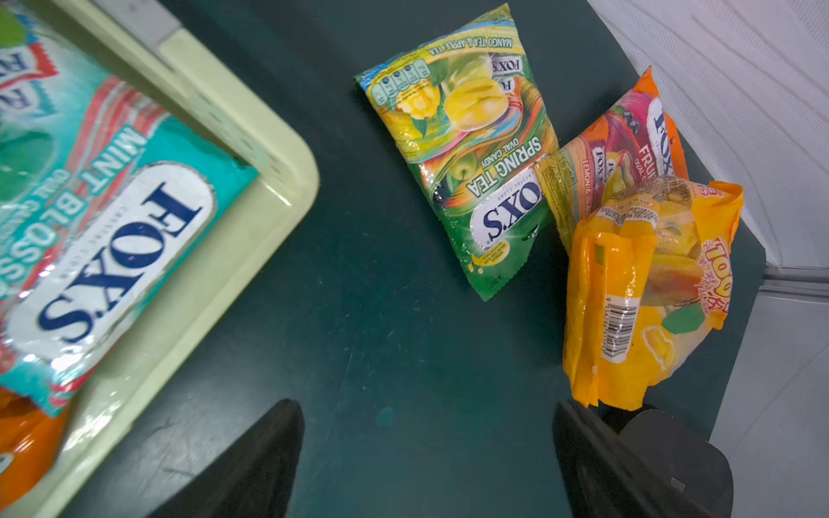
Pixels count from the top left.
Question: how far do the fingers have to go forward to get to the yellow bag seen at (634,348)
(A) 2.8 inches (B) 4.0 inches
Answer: B

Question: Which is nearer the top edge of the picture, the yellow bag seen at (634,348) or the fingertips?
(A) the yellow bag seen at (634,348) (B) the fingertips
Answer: A

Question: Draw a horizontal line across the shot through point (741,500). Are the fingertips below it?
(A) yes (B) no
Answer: B

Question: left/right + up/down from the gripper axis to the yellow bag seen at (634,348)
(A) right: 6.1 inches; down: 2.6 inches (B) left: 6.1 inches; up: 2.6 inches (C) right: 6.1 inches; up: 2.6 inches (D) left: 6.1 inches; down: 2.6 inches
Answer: A

